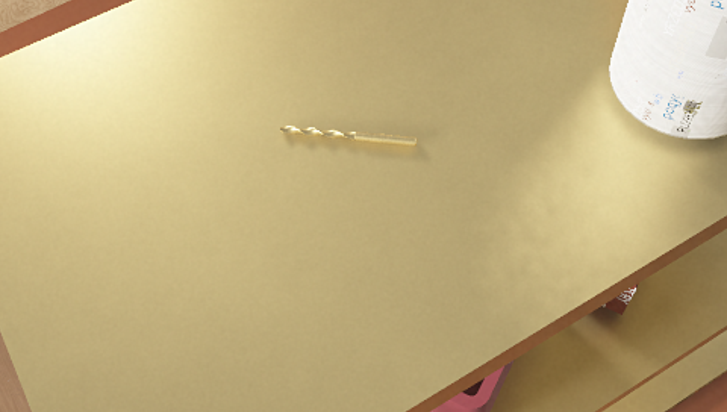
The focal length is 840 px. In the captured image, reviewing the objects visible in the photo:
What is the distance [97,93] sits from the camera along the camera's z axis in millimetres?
308

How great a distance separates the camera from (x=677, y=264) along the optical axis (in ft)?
1.600

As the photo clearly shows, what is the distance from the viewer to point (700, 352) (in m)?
0.674

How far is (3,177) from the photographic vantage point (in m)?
0.291

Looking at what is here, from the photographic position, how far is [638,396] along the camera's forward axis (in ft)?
2.161

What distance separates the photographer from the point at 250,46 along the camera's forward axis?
12.43 inches

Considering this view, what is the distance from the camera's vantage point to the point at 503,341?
0.251 metres

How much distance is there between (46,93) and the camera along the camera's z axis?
1.015 feet
